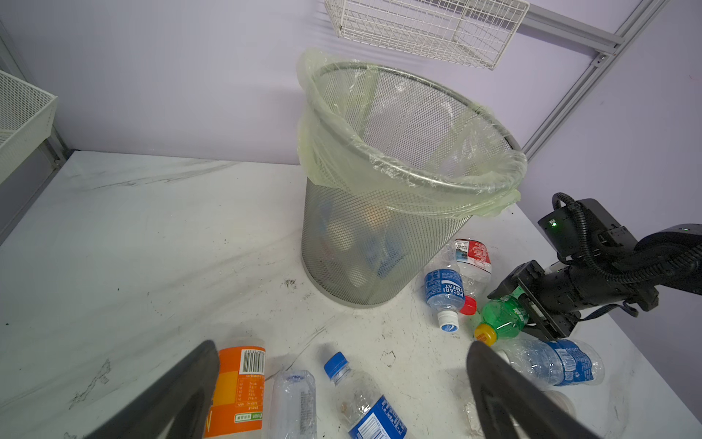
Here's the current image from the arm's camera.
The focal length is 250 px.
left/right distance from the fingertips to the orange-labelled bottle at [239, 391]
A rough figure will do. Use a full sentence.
Lining my fingers up with the orange-labelled bottle at [239, 391] takes a sideways move of 0.11 metres left.
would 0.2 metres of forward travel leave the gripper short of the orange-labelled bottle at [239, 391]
no
